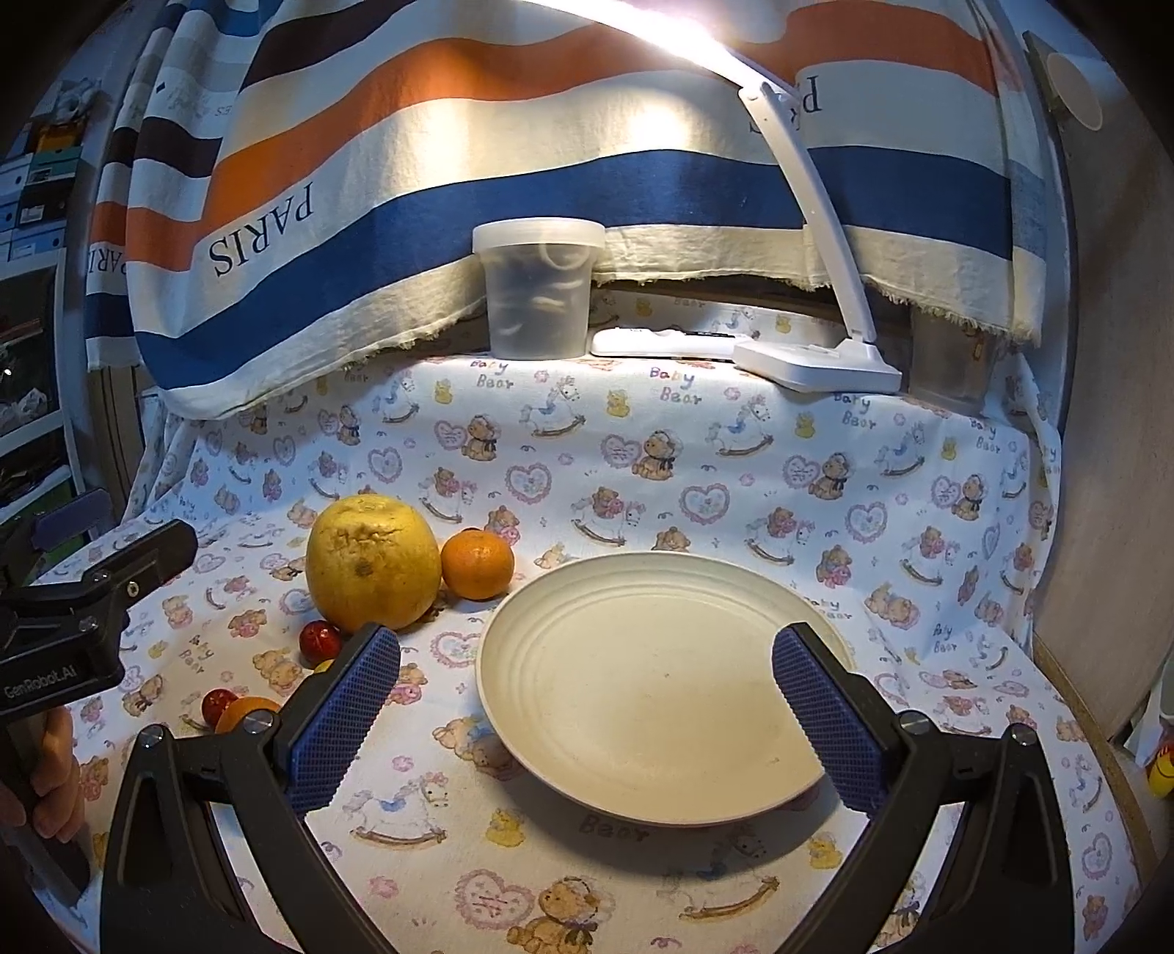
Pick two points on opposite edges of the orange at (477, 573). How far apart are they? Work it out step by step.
True size ≈ 4.6 cm
Edges: (477, 529), (477, 600)
Apparent size = 600 − 529 = 71 px
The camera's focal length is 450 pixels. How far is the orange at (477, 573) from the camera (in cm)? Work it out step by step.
Depth = focal length × true size ÷ apparent size = 450 × 4.6 ÷ 71 = 29.2 cm
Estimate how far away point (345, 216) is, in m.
0.260
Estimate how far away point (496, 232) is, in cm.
27.9
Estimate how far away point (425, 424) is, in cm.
33.7
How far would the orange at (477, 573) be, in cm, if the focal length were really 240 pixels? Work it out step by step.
Depth = focal length × true size ÷ apparent size = 240 × 4.6 ÷ 71 = 15.5 cm
